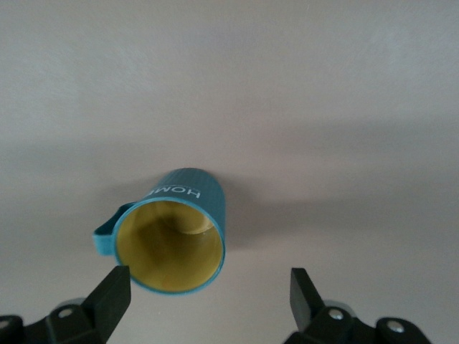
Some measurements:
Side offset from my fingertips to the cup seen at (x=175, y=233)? Left: 1.9 inches
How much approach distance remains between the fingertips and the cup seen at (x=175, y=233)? 5.2 inches
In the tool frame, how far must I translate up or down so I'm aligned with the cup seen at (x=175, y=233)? Down: 0.8 inches
